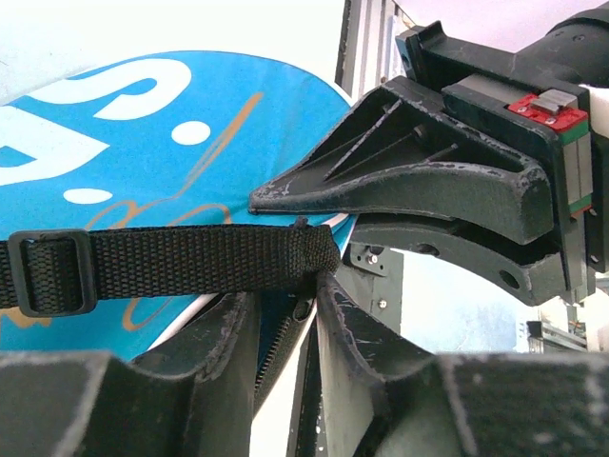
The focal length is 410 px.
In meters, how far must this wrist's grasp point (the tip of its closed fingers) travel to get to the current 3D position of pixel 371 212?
0.047

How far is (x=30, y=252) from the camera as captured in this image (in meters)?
0.106

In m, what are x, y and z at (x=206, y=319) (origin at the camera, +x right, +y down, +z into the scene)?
(-0.023, 0.022, 0.097)

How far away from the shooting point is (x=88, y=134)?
0.217 meters

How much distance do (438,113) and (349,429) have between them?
11.6cm

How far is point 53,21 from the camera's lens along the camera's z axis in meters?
0.281

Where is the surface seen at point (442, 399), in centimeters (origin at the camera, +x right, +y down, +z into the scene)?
(1.2, 1.4, 3.5)

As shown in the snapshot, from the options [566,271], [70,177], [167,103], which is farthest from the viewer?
[167,103]

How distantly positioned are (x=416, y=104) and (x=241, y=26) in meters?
0.304

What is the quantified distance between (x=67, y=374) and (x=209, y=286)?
8.6 centimetres

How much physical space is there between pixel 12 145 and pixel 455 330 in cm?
55.5

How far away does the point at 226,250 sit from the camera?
11.8 centimetres

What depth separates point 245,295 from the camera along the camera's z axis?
0.117 metres

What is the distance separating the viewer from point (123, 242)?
11.1 centimetres

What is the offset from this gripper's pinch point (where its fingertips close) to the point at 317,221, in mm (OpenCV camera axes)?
(11, -21, 24)

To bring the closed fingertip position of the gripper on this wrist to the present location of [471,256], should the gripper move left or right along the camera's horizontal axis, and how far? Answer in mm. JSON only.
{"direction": "right", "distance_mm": 65}

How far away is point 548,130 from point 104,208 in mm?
162

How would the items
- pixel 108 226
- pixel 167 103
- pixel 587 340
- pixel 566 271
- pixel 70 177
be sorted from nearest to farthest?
pixel 566 271 → pixel 108 226 → pixel 70 177 → pixel 167 103 → pixel 587 340

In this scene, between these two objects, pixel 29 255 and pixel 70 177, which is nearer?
pixel 29 255

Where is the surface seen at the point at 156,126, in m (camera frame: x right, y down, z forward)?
(-0.083, -0.057, 0.225)

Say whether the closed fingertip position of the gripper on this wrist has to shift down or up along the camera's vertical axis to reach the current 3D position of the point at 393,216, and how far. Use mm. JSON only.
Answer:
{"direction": "up", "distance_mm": 23}

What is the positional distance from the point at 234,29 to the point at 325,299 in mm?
358

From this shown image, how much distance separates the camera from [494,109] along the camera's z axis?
11.5 cm

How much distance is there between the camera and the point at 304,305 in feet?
0.452

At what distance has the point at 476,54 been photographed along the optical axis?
143 millimetres

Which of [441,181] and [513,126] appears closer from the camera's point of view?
[513,126]

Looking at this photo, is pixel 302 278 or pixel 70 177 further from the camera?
pixel 70 177
